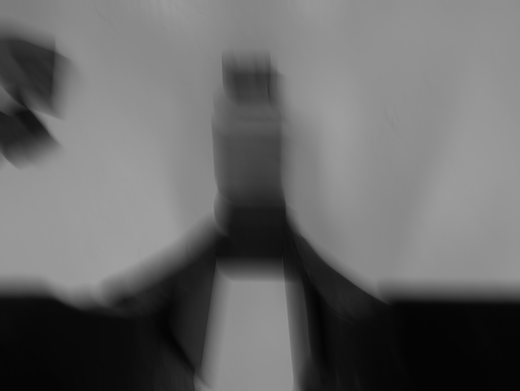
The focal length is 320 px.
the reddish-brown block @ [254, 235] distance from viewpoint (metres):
0.138
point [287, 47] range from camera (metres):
0.199
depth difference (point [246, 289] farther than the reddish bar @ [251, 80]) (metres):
0.090
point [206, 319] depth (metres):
0.110
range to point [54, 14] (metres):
0.194
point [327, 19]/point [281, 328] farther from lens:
point [281, 328]
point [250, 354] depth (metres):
0.325
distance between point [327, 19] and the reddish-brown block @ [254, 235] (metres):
0.141
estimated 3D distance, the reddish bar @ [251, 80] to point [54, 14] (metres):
0.127
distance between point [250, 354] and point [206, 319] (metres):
0.247
